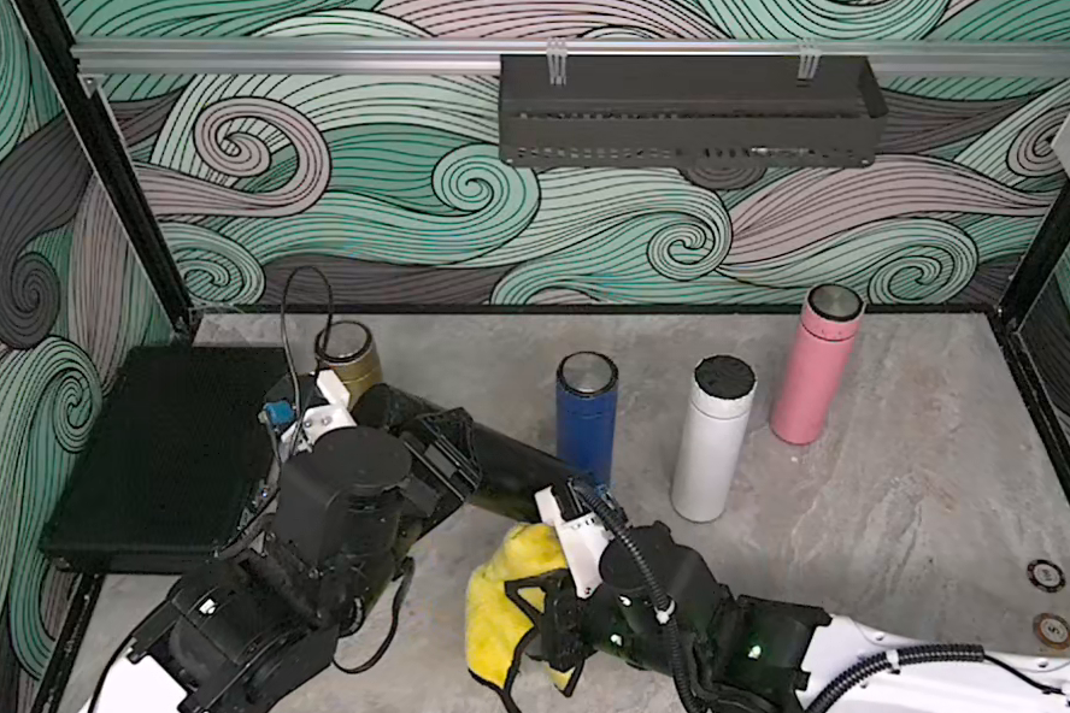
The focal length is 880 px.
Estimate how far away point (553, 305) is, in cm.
127.1
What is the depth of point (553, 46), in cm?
95.6
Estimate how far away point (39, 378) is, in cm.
95.5
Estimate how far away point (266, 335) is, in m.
1.220
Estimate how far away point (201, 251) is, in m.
1.209
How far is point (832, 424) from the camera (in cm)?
111.5
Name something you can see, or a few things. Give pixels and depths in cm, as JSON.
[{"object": "pink thermos", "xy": [815, 369], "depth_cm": 99.7}]
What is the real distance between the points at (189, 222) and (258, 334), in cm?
17.2
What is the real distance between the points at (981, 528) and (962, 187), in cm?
44.2
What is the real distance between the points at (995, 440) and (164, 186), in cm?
110.3
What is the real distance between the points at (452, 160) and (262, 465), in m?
0.439
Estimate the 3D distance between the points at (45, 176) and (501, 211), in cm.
53.0
